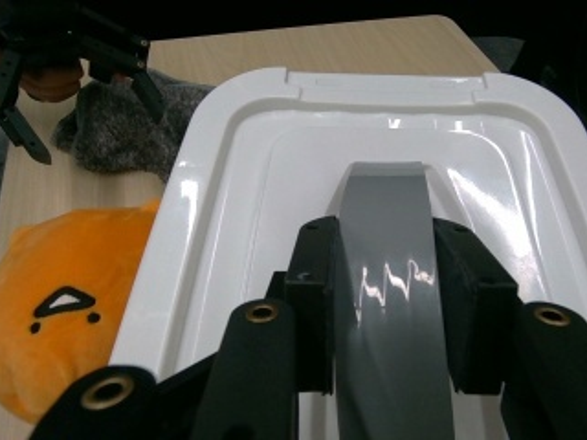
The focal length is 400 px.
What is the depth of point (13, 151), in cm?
39.9
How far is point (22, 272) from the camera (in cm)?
22.2
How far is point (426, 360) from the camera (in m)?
0.077
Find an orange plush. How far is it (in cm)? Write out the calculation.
Location: (55, 294)
Edges: (15, 413), (81, 209)
Apparent span = √((81 − 15)² + (413 − 209)²) = 214 px
Actual span ≈ 11.9 cm
Distance = focal length × actual span / apparent span = 400 × 11.9 / 214 = 22.2 cm
